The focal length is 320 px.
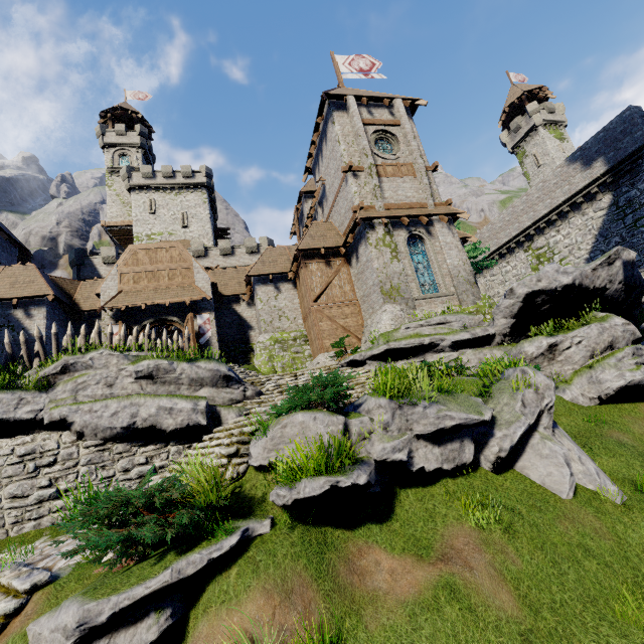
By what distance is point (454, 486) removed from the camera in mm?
7160

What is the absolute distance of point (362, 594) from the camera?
5195 millimetres

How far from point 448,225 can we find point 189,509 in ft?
63.1

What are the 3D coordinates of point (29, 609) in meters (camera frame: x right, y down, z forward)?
(-4.68, 4.60, 5.15)

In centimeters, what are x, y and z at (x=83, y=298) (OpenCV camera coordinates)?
(-1663, -165, 2241)

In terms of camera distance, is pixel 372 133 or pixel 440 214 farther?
pixel 372 133

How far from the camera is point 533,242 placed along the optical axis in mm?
26219

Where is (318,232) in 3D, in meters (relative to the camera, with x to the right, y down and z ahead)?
(-0.24, -5.98, 21.61)

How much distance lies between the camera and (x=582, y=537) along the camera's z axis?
5.97 metres

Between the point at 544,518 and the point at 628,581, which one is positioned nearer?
the point at 628,581

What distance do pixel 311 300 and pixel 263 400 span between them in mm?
7723

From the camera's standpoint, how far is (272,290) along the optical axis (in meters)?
22.2

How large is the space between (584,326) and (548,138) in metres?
49.7

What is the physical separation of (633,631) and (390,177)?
20.1 m

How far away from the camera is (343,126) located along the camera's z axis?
20406 mm

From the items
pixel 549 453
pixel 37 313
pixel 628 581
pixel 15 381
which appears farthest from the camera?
pixel 37 313

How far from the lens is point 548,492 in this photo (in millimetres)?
6863

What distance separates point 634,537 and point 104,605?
8964mm

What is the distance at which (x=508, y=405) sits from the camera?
306 inches

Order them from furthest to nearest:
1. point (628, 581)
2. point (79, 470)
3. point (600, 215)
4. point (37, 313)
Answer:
1. point (600, 215)
2. point (37, 313)
3. point (79, 470)
4. point (628, 581)

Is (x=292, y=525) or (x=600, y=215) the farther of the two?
(x=600, y=215)

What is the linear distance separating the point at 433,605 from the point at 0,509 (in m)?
11.4

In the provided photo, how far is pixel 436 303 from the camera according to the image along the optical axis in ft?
57.9
